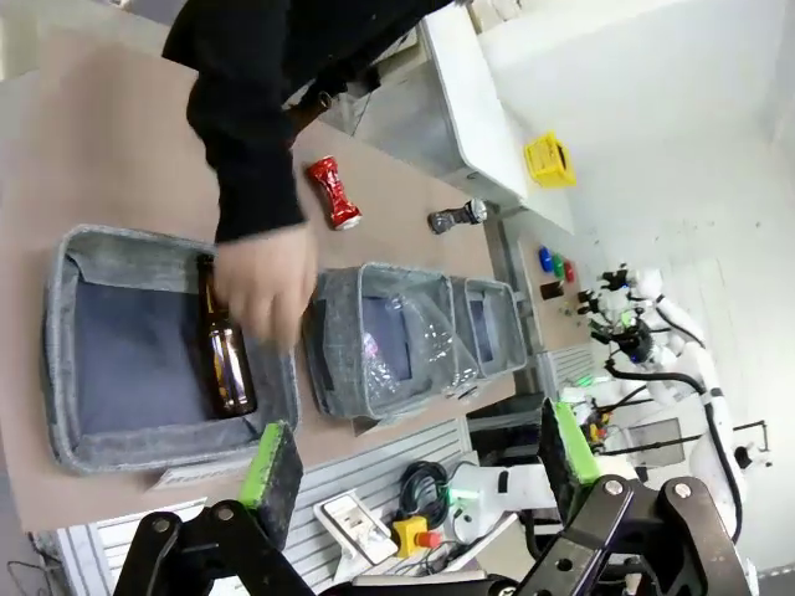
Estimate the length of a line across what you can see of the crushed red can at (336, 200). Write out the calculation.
Physical size ≈ 12.5 cm
Edge pixels: (318, 162), (350, 228)
Size in pixels = √((350 − 318)² + (228 − 162)²) = 73 px
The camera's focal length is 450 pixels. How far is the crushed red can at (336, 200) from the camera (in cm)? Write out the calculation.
Distance = focal length × physical size ÷ size in pixels = 450 × 12.5 ÷ 73 = 77.1 cm
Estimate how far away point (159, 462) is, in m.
0.356
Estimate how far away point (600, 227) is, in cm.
337.2
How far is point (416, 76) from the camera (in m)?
2.222
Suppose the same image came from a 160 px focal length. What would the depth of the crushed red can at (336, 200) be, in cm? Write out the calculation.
Distance = focal length × physical size ÷ size in pixels = 160 × 12.5 ÷ 73 = 27.4 cm
